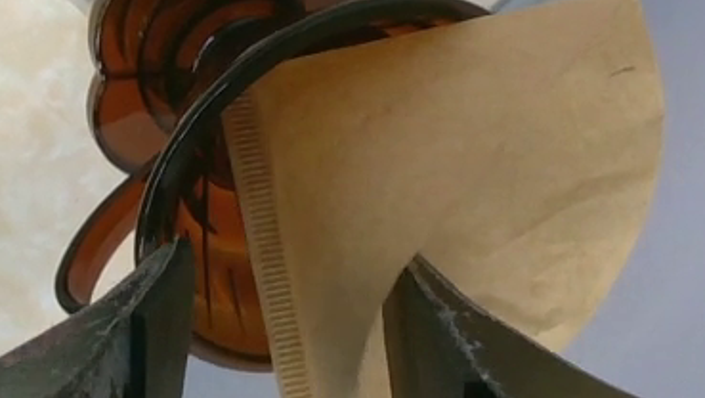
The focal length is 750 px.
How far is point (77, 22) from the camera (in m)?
0.340
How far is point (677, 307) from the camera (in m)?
0.364
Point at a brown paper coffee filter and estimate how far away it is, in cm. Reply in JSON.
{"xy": [490, 144], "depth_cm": 13.2}
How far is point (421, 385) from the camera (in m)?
0.108
